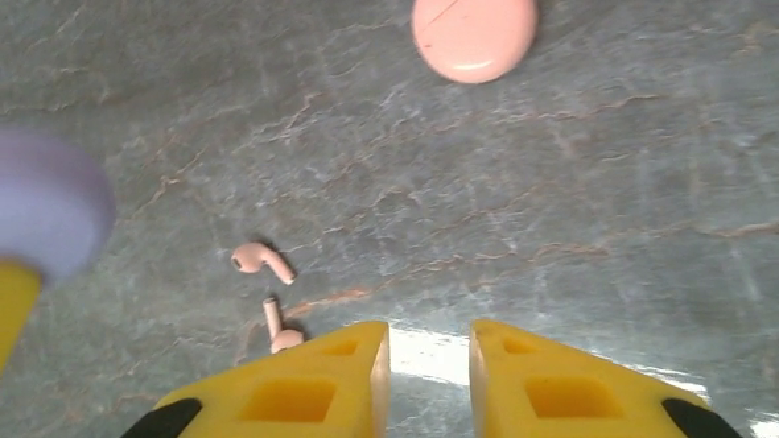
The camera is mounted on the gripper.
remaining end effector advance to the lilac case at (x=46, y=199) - 3 centimeters
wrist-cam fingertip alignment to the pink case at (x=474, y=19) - Right: 2 centimeters and up: 3 centimeters
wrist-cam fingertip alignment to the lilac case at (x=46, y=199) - Left: 9 centimeters and up: 1 centimeter
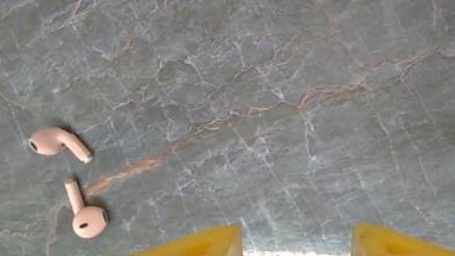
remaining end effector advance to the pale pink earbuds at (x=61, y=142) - 13 centimeters
